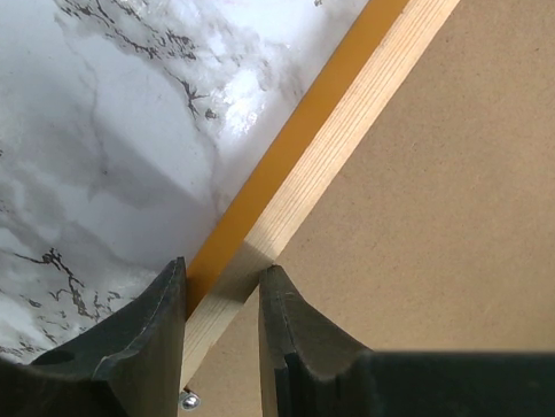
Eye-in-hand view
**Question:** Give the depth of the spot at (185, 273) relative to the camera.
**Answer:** about 0.140 m

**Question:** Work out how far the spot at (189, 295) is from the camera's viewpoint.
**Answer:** about 0.146 m

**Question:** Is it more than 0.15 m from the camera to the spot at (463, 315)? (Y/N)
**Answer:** Y

